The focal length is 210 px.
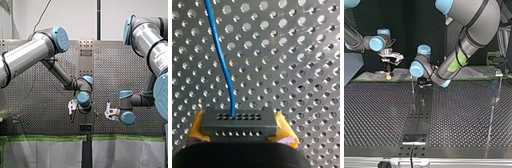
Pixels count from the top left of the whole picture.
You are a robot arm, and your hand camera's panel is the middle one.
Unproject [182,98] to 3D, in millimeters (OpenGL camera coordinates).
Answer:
(-100, -19, -278)

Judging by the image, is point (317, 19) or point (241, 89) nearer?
point (317, 19)

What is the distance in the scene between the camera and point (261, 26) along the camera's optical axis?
0.780ft

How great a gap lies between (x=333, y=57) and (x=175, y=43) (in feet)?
0.612

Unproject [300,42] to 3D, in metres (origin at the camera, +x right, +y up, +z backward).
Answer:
(0.050, 0.047, -0.246)

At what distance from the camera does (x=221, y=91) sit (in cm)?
27.6

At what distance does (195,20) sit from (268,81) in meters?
0.113

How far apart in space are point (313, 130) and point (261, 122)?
0.199 m

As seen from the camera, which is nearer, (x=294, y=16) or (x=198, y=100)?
(x=294, y=16)

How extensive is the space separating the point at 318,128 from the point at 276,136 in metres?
0.195

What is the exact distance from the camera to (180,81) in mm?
268

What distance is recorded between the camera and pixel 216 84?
268mm

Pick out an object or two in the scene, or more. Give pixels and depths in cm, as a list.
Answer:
- black connector (239, 124): 11.2 cm

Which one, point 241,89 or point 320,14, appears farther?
point 241,89

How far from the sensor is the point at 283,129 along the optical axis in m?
0.118

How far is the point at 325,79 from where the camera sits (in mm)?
265

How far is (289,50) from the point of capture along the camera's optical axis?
0.818ft

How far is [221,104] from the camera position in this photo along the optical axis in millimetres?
281
